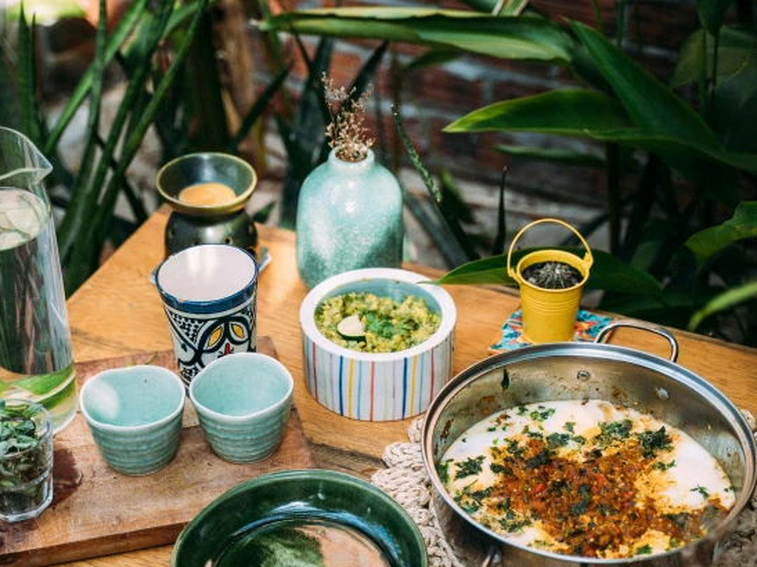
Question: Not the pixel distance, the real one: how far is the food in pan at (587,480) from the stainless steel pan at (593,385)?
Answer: ~13 centimeters

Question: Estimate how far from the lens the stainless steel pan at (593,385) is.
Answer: ~153 centimeters

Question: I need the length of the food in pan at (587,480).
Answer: ~26 centimeters

